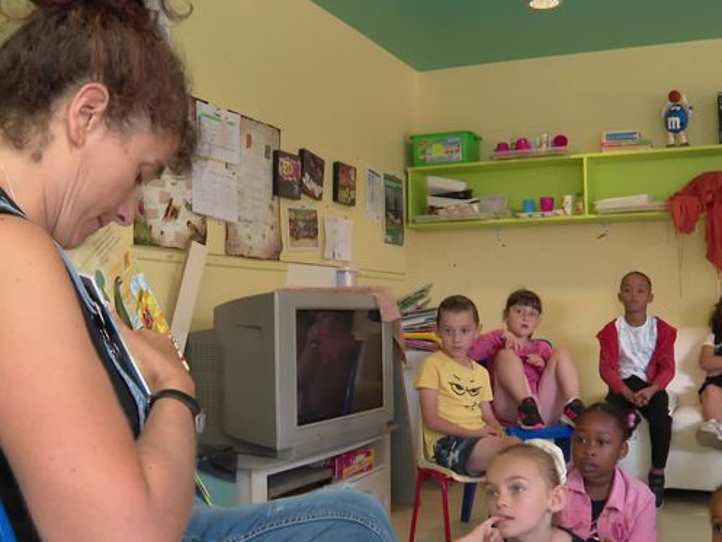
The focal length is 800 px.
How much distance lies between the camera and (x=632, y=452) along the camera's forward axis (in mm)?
3746

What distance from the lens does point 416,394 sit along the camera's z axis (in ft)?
12.4

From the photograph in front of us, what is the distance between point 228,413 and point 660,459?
206cm

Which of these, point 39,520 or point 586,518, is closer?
point 39,520

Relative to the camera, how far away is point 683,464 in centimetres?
370

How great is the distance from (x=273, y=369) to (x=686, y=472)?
7.23ft

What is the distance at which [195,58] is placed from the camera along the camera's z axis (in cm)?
301

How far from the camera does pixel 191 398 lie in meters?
0.80

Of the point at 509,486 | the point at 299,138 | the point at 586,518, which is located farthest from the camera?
the point at 299,138

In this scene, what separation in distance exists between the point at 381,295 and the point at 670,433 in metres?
1.58

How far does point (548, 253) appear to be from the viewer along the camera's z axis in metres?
4.73

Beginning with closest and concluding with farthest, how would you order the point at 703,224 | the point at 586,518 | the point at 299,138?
1. the point at 586,518
2. the point at 299,138
3. the point at 703,224

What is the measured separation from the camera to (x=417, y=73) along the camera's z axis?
16.5 ft

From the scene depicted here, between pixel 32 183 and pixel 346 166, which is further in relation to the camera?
pixel 346 166

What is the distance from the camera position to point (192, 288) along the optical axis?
2872mm

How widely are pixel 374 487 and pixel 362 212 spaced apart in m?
1.57

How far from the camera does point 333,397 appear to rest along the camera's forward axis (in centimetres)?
289

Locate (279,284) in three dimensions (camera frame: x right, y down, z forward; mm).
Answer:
(-354, 57, 3484)

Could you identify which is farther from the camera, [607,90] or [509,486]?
[607,90]

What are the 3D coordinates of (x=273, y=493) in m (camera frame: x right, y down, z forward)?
(-0.29, 0.75, 2.69)

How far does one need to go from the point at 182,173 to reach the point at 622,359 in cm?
354

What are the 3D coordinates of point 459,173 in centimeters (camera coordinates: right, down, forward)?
(60, -60, 489)

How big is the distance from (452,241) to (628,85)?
53.8 inches
